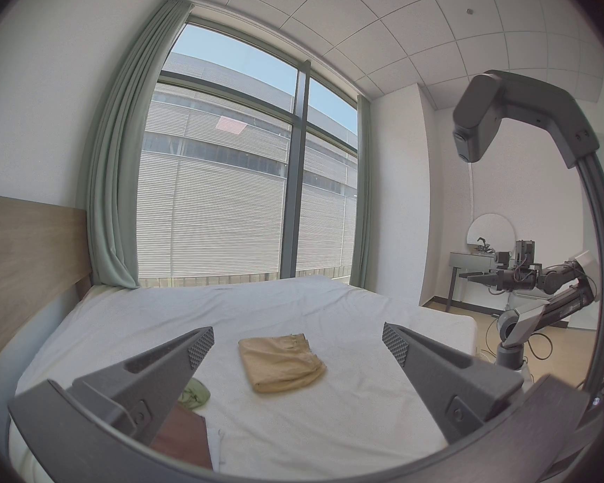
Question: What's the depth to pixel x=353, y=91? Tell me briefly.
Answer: Close to 2.19 metres.

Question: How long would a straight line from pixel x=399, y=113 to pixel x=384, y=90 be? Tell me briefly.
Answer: Best guess: 0.49 metres.

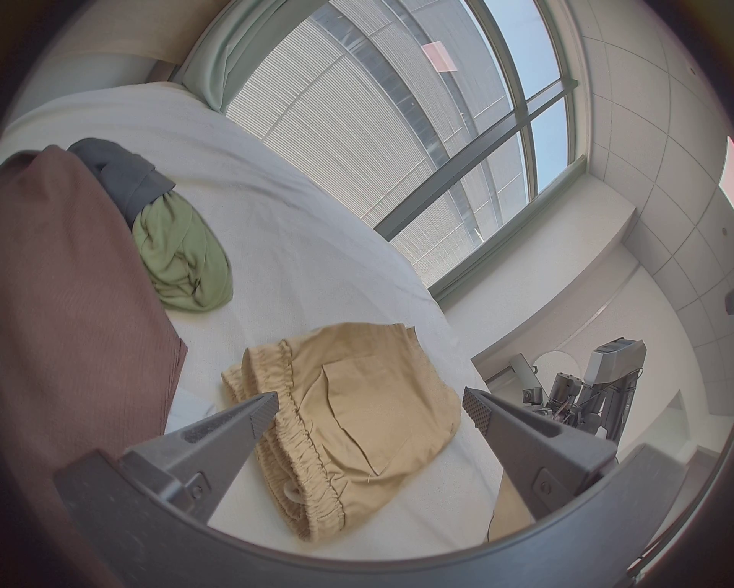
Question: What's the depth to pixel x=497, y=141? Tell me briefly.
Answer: Close to 1.08 metres.

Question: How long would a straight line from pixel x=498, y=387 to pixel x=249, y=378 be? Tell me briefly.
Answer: Best guess: 2.88 metres.

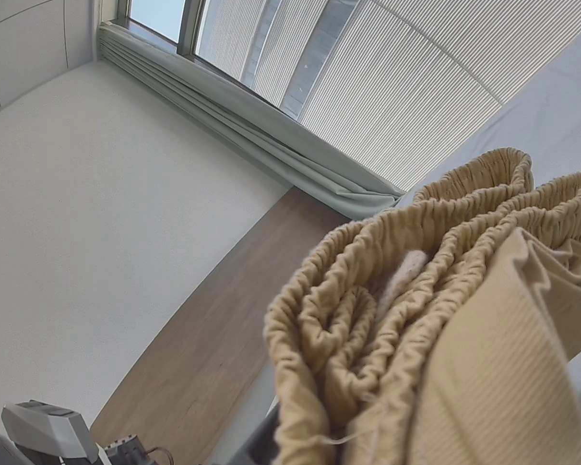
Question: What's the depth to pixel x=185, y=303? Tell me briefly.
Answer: Close to 0.94 metres.

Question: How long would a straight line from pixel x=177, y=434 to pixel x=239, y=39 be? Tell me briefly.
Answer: Best guess: 1.82 metres.

